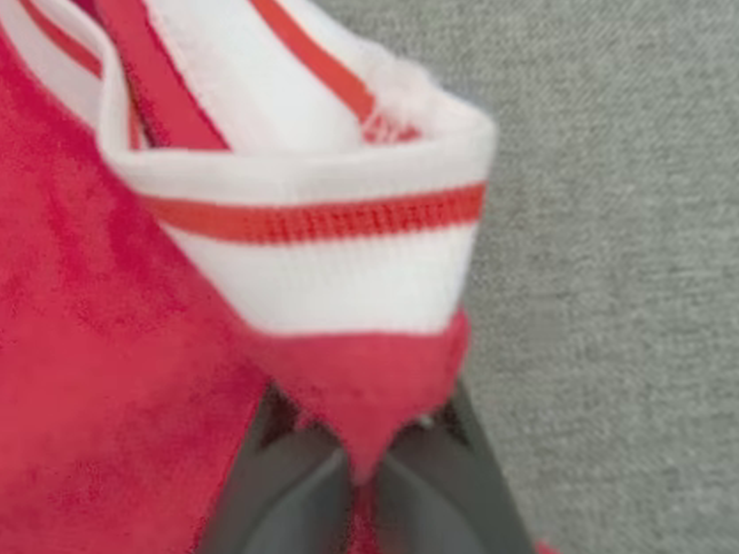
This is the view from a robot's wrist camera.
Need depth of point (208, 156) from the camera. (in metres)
Around 0.080 m.
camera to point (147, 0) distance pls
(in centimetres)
It's roughly 10.7 cm from the lens.
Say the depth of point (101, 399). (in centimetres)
It's roughly 10.8 cm from the lens.
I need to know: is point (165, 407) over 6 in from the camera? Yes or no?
no
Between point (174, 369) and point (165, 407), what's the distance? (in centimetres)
Roughly 0.5 cm in a straight line.
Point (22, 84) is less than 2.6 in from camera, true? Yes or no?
no
